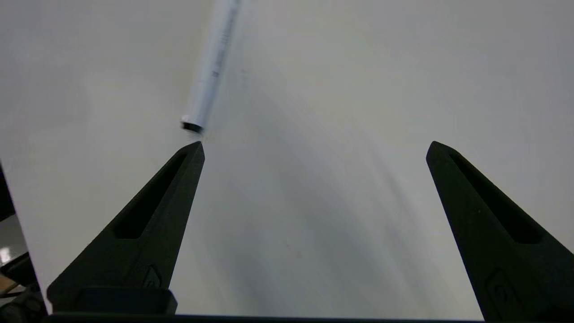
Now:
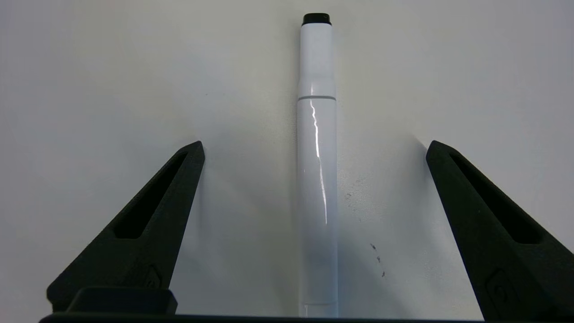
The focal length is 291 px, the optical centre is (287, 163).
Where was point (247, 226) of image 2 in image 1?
[178, 66]
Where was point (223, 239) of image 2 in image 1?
[164, 70]
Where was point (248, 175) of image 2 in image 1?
[186, 41]
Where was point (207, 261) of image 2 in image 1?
[153, 79]
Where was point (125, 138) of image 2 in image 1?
[134, 15]
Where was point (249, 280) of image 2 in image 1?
[170, 92]
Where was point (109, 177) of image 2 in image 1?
[121, 33]
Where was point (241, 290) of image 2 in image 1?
[165, 96]
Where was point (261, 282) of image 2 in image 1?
[176, 94]
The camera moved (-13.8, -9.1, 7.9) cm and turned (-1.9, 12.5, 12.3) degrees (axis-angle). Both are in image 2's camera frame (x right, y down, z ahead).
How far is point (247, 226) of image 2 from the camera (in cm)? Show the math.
Match in image 1: (178, 66)
Lens distortion: small
Without the rotation = (178, 66) rotated by (1.9, -12.5, -12.3) degrees = (73, 79)
Disparity in x = 73 − 247 = -174 px
Pixels from centre = 73 − 287 = -214 px
Depth = (focal length × move right − pixels from centre × move ahead) ÷ disparity = (291 × (-13.8) − (-214) × 7.9) ÷ (-174) = (-4015.8 − (-1690.6)) ÷ (-174) = -2325.2 ÷ (-174) = 13.4 cm
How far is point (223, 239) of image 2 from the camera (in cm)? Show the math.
Match in image 1: (164, 70)
Lens distortion: small
Without the rotation = (164, 70) rotated by (1.9, -12.5, -12.3) degrees = (57, 86)
Disparity in x = 57 − 223 = -166 px
Pixels from centre = 57 − 287 = -230 px
Depth = (focal length × move right − pixels from centre × move ahead) ÷ disparity = (291 × (-13.8) − (-230) × 7.9) ÷ (-166) = (-4015.8 − (-1817)) ÷ (-166) = -2198.8 ÷ (-166) = 13.2 cm
